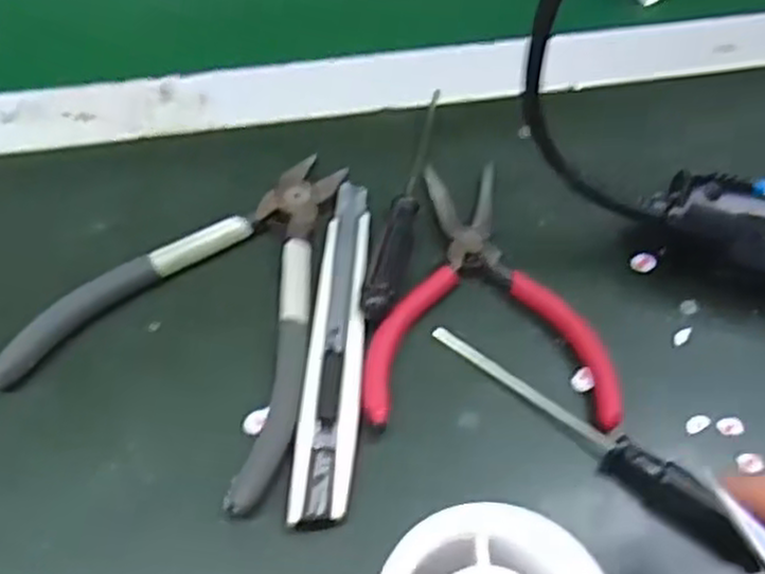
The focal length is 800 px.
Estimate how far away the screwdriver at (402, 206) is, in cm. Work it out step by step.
Opposite edges: (438, 89), (372, 325)
Actual span parallel to the image plane ~ 10.2 cm
Span in pixels = sqrt((438 - 372)**2 + (325 - 89)**2) = 245 px
Depth = focal length * actual span / span in pixels = 800 * 10.2 / 245 = 33.3 cm
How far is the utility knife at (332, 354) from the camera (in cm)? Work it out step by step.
Opposite edges: (358, 186), (315, 523)
Actual span parallel to the image plane ~ 12.5 cm
Span in pixels = sqrt((358 - 315)**2 + (523 - 186)**2) = 340 px
Depth = focal length * actual span / span in pixels = 800 * 12.5 / 340 = 29.4 cm
